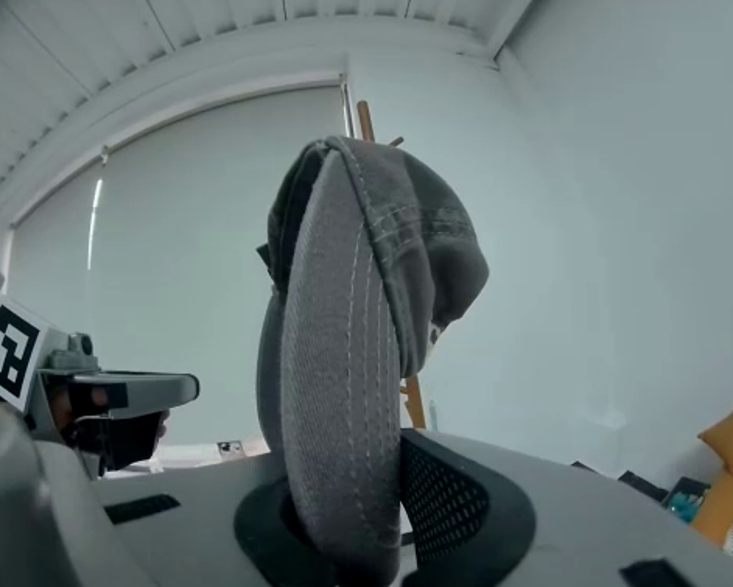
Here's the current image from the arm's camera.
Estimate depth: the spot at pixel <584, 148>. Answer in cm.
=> About 72.6 centimetres.
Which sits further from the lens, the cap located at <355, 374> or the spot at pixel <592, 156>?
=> The spot at pixel <592, 156> is the farther one.
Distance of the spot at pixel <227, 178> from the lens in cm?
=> About 108.4 centimetres.
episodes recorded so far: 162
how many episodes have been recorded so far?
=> 162 episodes have been recorded so far.
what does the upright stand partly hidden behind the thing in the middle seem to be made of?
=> it looks like it's made of wood.
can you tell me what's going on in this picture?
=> a gripper is holding a grey cap by its brim in a white room, with another device with a black and white marker on the left.
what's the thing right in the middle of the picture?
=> a grey cap
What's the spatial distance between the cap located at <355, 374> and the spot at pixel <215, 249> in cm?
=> Looks like 125.3 centimetres.
